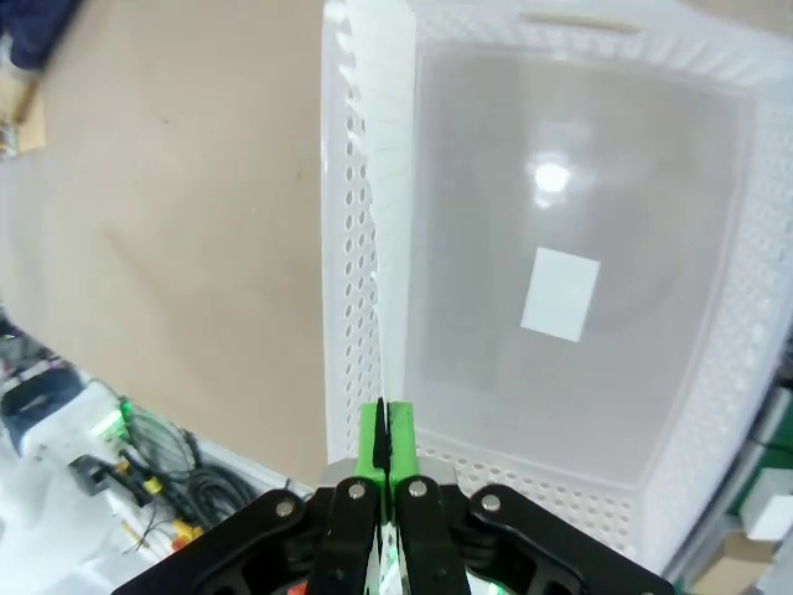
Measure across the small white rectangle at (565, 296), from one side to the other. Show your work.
Physical size ≈ 3.6 cm
Edge pixels: (529, 287), (590, 302)
Size in pixels = √((590 - 529)² + (302 - 287)²) = 63 px
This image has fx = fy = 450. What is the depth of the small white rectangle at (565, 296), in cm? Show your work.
Distance from the camera = focal length × physical size / size in pixels = 450 × 3.6 / 63 = 25.7 cm
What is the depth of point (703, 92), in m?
0.17
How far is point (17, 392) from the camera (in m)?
1.84
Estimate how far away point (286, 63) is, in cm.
26.3
